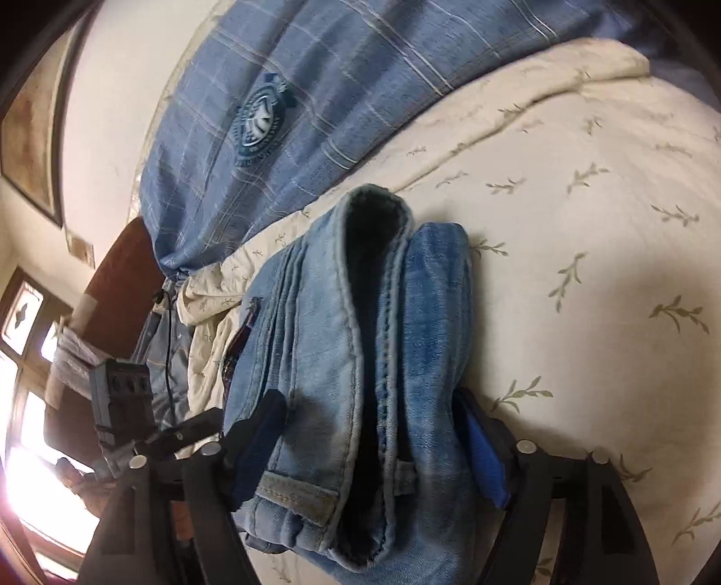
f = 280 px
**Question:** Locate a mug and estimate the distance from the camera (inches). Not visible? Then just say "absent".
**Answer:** absent

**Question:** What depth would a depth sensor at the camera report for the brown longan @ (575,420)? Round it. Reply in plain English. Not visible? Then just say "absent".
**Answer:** absent

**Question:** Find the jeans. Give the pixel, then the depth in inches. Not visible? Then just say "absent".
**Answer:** (360,360), 4 inches

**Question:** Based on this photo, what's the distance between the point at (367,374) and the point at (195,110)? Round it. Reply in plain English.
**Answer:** Measured point to point, the point at (367,374) and the point at (195,110) are 23 inches apart.

